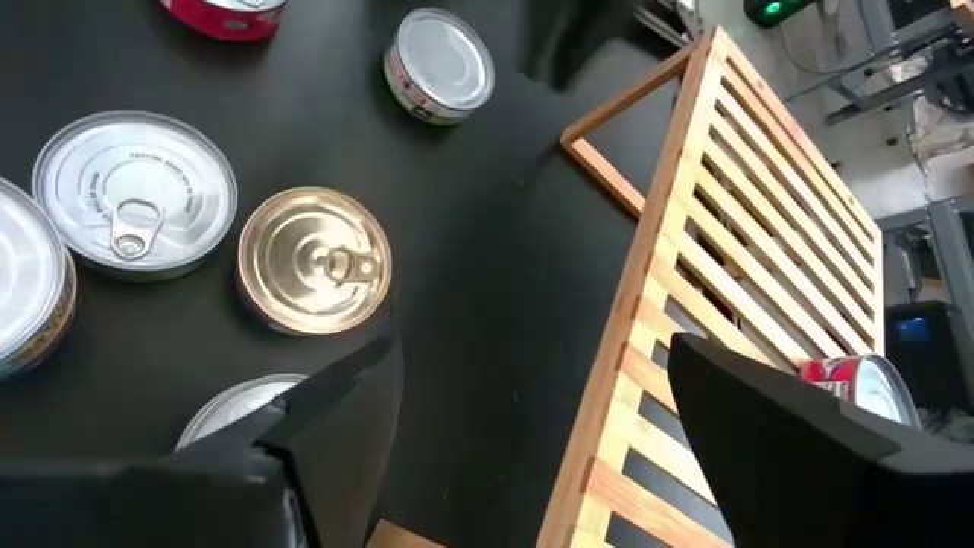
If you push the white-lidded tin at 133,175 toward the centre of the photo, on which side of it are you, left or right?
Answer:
left
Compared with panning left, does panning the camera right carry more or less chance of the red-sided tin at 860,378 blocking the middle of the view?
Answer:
more
